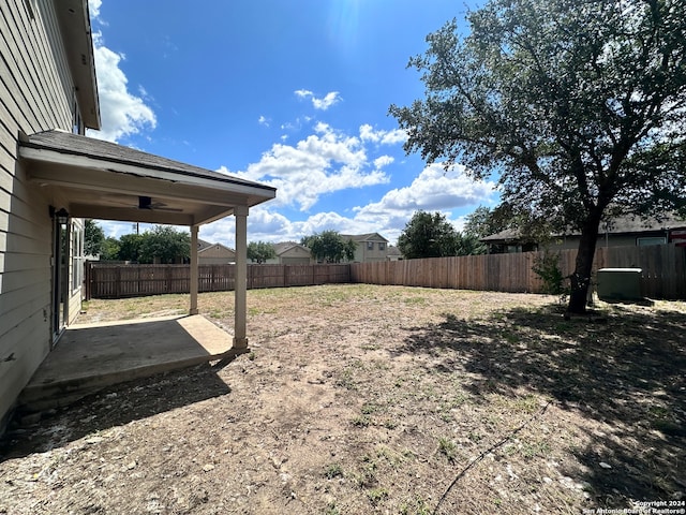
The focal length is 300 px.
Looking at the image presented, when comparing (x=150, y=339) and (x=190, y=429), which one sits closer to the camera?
(x=190, y=429)

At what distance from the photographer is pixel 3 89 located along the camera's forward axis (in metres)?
2.41

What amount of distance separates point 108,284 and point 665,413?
15.3 meters

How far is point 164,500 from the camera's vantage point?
1.84 m

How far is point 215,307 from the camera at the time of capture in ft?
30.4

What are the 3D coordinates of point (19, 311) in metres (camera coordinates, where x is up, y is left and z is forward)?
(-0.54, 3.20, 3.00)

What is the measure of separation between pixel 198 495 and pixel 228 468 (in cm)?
26

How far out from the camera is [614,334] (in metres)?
5.48

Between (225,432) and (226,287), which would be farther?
(226,287)

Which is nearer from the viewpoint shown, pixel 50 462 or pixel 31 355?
pixel 50 462

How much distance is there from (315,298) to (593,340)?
27.3 feet

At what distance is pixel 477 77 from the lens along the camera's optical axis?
25.0 feet

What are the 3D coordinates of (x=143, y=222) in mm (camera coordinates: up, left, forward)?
(834, 4784, 7250)

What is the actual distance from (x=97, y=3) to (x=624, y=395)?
9612 millimetres

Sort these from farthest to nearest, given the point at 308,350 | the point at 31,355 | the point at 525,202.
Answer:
1. the point at 525,202
2. the point at 308,350
3. the point at 31,355

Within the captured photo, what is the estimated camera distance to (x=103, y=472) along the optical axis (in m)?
2.10

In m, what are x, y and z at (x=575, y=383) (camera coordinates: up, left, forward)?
(-1.47, -2.72, 3.55)

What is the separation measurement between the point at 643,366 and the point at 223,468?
520cm

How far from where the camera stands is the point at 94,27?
18.6 ft

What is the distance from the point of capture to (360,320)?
7.32 metres

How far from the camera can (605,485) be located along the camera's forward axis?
1926 mm

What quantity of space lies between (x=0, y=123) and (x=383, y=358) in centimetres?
460

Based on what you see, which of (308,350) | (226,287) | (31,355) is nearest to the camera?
(31,355)
